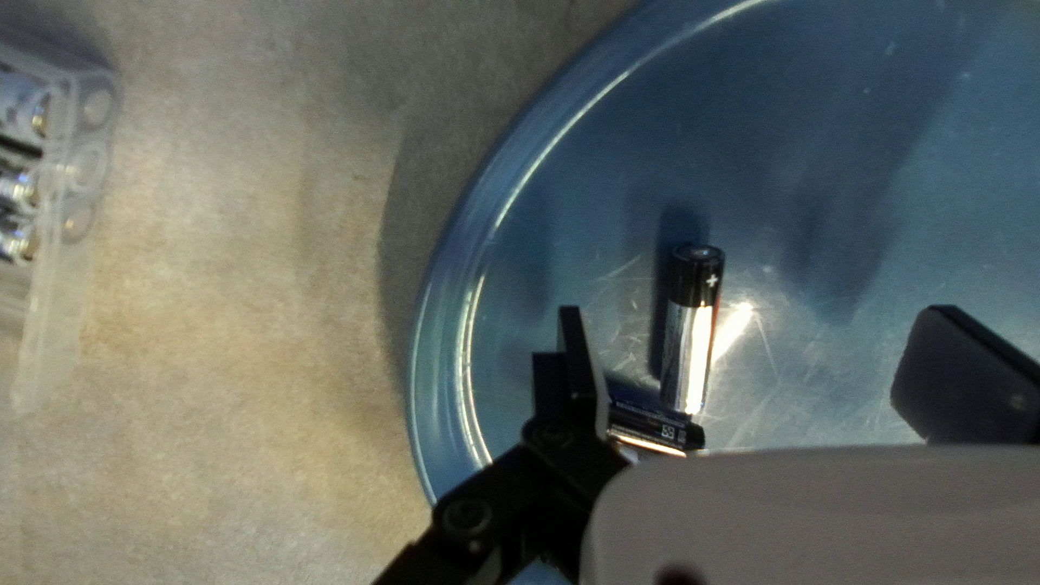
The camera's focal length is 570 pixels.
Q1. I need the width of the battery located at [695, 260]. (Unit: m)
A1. 0.014 meters.

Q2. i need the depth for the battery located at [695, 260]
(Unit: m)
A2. 0.154 meters.

